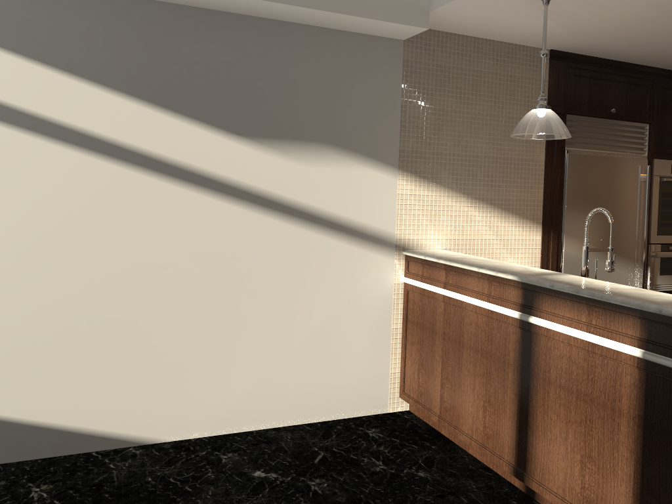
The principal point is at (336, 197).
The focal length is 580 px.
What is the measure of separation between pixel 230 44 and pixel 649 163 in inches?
140

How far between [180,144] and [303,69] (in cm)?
88

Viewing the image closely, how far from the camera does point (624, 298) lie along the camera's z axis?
7.57 feet

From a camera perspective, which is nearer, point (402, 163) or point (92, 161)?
point (92, 161)

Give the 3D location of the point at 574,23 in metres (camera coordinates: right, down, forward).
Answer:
(1.52, -1.10, 3.68)

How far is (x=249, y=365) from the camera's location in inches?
137

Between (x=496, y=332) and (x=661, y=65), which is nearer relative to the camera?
(x=496, y=332)

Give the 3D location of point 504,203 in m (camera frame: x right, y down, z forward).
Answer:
(1.22, 0.05, 4.21)

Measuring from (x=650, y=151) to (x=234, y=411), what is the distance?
12.6 ft

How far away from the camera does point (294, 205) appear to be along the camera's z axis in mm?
3577

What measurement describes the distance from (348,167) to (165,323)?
1451mm

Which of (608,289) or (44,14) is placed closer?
(608,289)

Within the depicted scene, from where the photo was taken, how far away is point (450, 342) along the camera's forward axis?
3.40 m

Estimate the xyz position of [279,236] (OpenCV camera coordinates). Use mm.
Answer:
(-347, 240, 3541)

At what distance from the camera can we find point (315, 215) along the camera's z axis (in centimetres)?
364

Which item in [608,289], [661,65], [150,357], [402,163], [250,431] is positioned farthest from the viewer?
[661,65]

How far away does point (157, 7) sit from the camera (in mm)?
3225

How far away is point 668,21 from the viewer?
3566 millimetres

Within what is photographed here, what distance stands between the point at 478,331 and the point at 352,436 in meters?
1.03

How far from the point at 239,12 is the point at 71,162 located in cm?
127

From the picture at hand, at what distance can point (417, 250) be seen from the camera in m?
3.89

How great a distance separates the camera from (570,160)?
445cm

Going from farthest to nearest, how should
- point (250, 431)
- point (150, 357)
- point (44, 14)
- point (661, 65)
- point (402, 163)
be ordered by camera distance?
point (661, 65) → point (402, 163) → point (250, 431) → point (150, 357) → point (44, 14)
